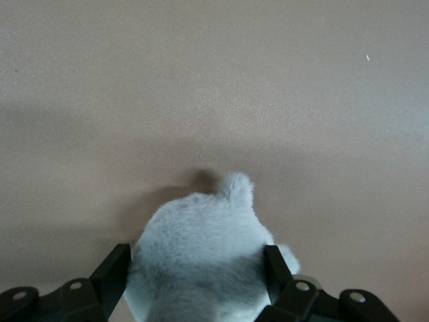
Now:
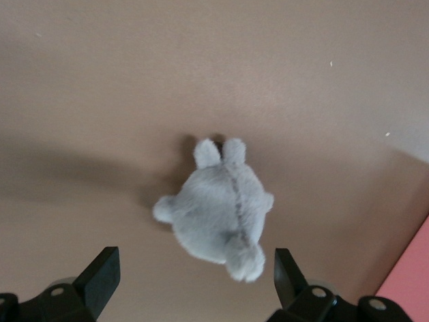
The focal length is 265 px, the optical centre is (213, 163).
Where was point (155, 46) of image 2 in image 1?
[140, 83]
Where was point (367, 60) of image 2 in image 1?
[410, 44]
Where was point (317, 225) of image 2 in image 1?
[387, 261]
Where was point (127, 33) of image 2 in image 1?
[100, 72]
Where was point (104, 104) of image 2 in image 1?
[85, 174]
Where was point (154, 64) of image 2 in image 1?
[143, 106]
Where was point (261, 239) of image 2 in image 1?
hidden
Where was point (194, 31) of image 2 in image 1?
[189, 52]
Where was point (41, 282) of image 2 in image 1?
out of view
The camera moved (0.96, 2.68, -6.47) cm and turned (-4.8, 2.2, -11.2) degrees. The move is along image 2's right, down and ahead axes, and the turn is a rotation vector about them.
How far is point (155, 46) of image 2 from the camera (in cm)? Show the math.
Match in image 1: (140, 83)
Lens distortion: small
With the camera's turn undone = (140, 83) rotated by (4.8, -2.2, 11.2) degrees = (146, 43)
Disparity in x = 146 - 155 = -9 px, too small to triangulate
Estimated depth ≈ 21.8 cm
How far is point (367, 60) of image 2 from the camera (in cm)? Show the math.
Match in image 1: (410, 44)
Lens distortion: small
With the camera's turn undone = (410, 44) rotated by (4.8, -2.2, 11.2) degrees = (423, 61)
Disparity in x = 423 - 367 = 56 px
Pixels from centre = 423 - 213 = 210 px
Depth = (focal length * move right - pixels from centre * move ahead) / disparity = (265 * 0.96 - 210 * (-6.47)) / 56 = (254.4 - (-1358.7)) / 56 = 1613.1 / 56 = 28.8 cm
